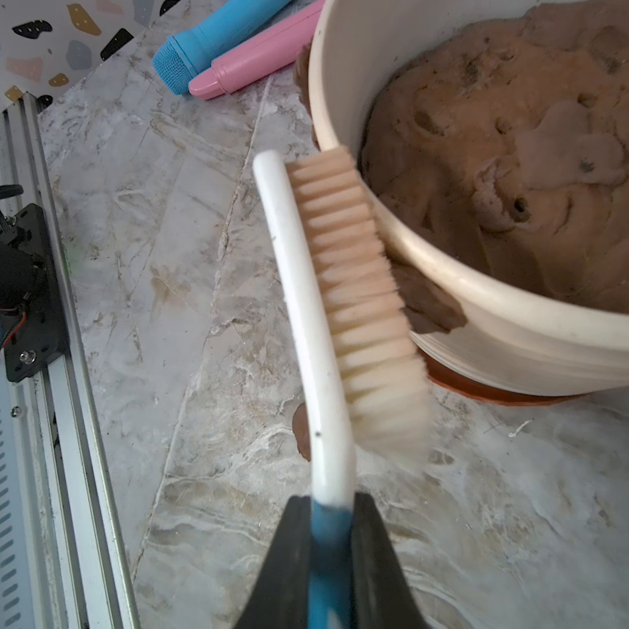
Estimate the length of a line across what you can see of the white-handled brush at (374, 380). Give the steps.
True size ≈ 3.1 cm
Edge pixels: (304, 389), (425, 374)
Size in the image = √((425 − 304)² + (389 − 374)²) = 122 px
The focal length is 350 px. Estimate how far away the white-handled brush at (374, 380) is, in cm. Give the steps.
Distance = focal length × true size / size in the image = 350 × 3.1 / 122 = 8.9 cm
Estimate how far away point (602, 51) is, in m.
0.166
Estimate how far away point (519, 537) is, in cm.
21.4
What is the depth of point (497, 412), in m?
0.235
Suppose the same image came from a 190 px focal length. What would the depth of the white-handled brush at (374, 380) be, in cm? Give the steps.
Distance = focal length × true size / size in the image = 190 × 3.1 / 122 = 4.8 cm
